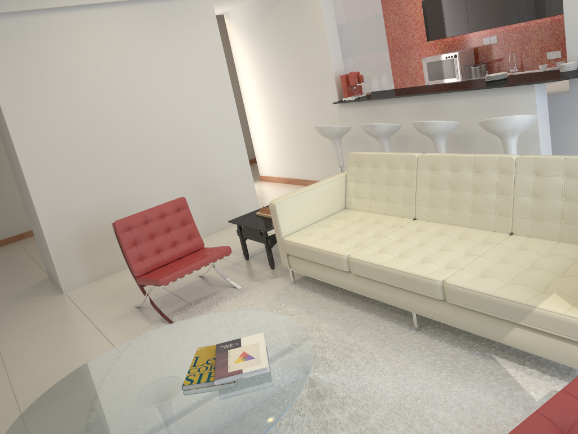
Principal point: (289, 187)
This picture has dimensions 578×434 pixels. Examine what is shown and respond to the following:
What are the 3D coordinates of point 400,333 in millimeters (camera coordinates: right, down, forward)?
(705, 920, 3161)

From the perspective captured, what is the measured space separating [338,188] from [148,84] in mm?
2549

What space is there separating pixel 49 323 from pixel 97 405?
8.02ft

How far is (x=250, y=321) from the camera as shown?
2877 millimetres

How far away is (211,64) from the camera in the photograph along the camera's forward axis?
594 centimetres

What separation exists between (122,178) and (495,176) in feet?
12.5

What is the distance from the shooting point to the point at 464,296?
269cm

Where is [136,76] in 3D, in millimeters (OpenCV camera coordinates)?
(-1657, -1208, 5422)

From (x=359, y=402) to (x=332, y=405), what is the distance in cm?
14

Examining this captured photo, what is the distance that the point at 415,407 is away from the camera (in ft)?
8.15

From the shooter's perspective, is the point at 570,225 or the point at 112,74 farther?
the point at 112,74

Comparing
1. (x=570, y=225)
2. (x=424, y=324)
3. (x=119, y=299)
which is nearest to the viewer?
(x=570, y=225)

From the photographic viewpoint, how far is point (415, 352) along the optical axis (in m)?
2.93

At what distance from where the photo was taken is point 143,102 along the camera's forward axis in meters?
5.49

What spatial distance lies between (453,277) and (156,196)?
3759 mm

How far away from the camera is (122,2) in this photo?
5283 millimetres

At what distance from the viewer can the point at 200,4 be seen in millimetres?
5801

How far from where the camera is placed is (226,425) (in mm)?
2046

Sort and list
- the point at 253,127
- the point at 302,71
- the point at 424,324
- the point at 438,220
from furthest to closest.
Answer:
the point at 253,127 → the point at 302,71 → the point at 438,220 → the point at 424,324

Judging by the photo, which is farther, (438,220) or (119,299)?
(119,299)

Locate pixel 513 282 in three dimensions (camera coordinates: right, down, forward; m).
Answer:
(1.19, 0.50, 2.65)

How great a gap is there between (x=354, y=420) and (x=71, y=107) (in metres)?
4.11
